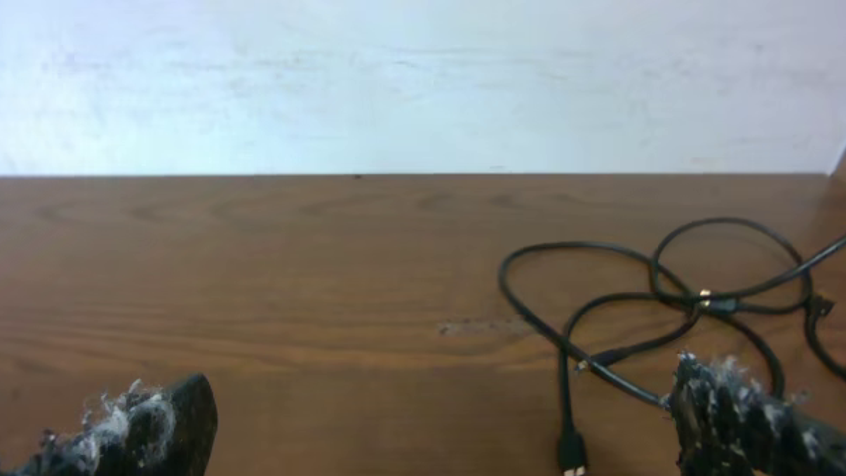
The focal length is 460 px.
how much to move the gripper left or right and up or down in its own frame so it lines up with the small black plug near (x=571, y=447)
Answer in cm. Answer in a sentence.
To line the gripper up with the small black plug near (x=571, y=447) in its own frame, it should move 8.3 cm right and 14.5 cm down.
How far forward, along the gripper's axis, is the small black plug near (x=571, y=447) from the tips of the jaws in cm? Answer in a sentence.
The small black plug near (x=571, y=447) lies ahead of the gripper tips, along the gripper axis, by 12.4 cm.
